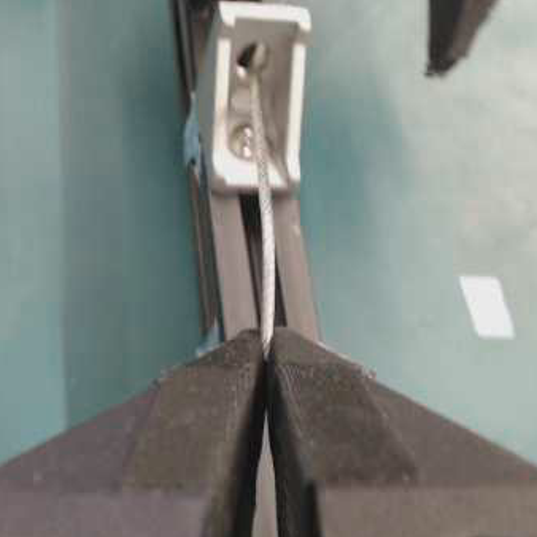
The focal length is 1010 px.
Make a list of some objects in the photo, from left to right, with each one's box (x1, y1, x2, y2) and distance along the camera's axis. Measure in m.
- white metal bracket: [195, 2, 311, 194]; 0.211 m
- white paper piece: [459, 275, 515, 340]; 0.261 m

